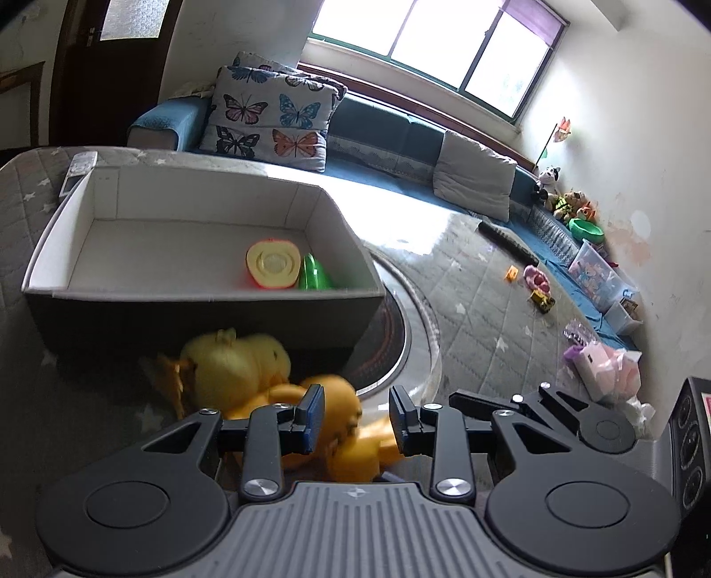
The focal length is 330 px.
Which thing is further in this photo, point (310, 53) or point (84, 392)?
point (310, 53)

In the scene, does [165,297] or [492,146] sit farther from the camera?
[492,146]

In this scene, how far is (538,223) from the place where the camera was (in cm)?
211.8

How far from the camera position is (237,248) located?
34.2 cm

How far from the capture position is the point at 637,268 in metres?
1.544

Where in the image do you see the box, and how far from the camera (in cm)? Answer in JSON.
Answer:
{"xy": [205, 303], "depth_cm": 19.6}

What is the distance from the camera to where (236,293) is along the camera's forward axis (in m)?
0.208

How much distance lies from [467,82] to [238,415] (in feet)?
10.192

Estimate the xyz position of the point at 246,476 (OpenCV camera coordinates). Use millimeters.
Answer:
(-25, 37, 65)

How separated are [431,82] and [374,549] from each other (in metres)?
2.868

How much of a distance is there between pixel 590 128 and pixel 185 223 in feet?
9.179

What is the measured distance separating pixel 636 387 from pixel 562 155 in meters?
2.488

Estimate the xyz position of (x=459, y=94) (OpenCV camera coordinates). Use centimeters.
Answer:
(84.3, -182.2, 223.2)

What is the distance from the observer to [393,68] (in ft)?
6.623

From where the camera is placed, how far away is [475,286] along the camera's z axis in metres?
0.490

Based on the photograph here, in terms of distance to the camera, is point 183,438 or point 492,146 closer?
point 183,438

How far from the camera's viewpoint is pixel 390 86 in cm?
210.8

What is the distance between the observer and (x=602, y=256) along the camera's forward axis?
5.670 feet
